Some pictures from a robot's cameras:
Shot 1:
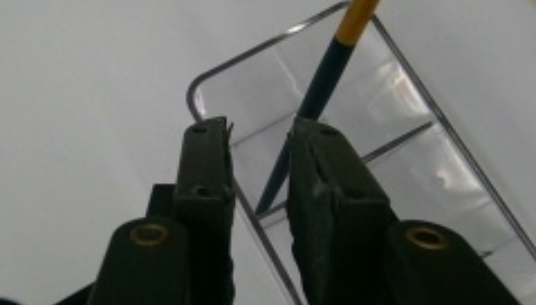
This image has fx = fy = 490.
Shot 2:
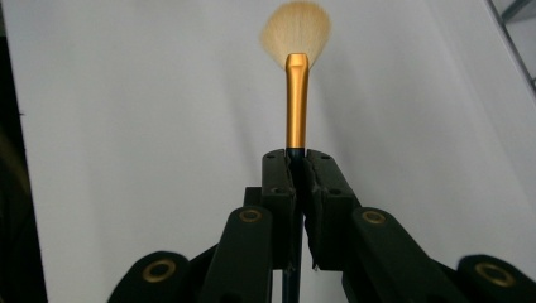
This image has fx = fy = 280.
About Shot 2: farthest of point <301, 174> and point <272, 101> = Point <272, 101>
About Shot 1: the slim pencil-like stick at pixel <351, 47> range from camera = 5.9 inches
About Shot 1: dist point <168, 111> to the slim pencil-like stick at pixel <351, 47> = 4.7 inches
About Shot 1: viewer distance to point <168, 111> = 9.6 inches
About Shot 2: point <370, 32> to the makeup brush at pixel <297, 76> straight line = 5.0 inches
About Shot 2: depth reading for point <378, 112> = 6.6 inches
